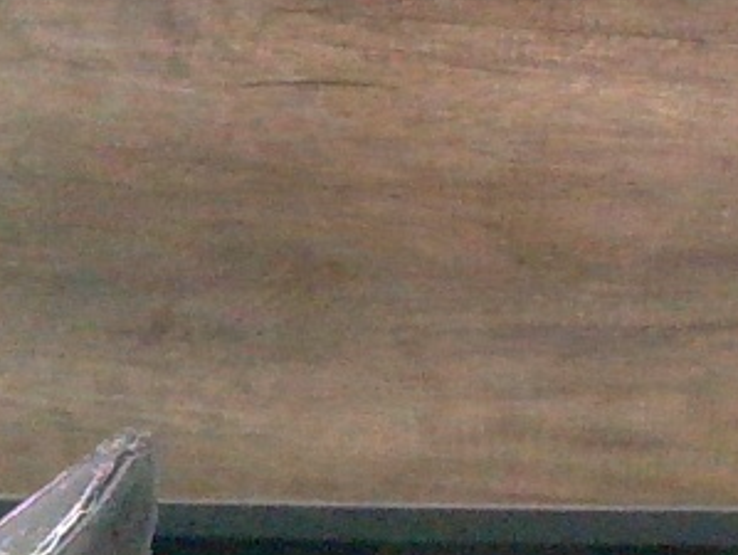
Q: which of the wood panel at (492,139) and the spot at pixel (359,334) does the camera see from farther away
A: spot at pixel (359,334)
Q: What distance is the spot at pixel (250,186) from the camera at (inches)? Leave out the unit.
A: 19.9
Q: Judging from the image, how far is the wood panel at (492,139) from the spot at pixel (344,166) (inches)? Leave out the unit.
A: 3.0
